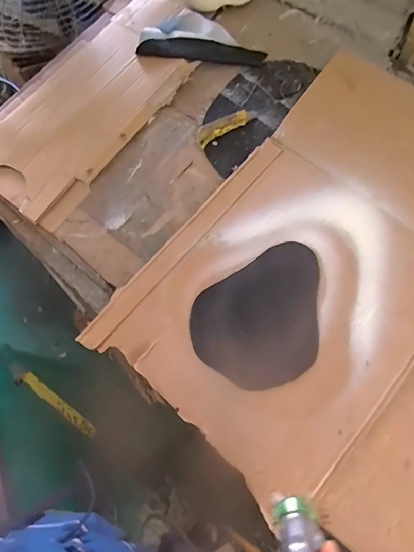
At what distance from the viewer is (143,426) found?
1.400m

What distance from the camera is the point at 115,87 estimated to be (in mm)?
864

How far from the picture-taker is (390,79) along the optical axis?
0.781 metres

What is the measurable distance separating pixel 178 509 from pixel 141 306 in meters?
0.936

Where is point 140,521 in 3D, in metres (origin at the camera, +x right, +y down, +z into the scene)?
(-0.218, 0.809, 1.267)

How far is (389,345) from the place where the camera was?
0.663 metres

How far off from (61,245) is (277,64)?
636 millimetres

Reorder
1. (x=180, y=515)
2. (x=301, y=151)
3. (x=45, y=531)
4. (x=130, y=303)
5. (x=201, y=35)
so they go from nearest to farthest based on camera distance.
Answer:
1. (x=45, y=531)
2. (x=130, y=303)
3. (x=301, y=151)
4. (x=201, y=35)
5. (x=180, y=515)

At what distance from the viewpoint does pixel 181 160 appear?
2.648 feet

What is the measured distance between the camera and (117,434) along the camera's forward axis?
140.9 cm

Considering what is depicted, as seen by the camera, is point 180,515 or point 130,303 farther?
point 180,515

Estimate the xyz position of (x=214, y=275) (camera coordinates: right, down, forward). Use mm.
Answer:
(14, 0, 728)

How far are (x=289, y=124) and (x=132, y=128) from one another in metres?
0.336

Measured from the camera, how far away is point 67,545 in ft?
1.400

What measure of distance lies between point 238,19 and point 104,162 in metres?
0.496

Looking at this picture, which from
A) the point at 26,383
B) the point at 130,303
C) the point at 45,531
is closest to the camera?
the point at 45,531

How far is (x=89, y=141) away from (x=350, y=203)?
0.553 meters

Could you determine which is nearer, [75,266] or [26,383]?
[75,266]

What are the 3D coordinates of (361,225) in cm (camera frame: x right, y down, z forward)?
(29.2, -9.6, 72.7)

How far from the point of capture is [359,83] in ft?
2.606

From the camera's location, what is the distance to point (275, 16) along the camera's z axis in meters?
0.938

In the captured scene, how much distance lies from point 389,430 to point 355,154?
521mm

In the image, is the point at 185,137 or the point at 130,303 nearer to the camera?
the point at 130,303
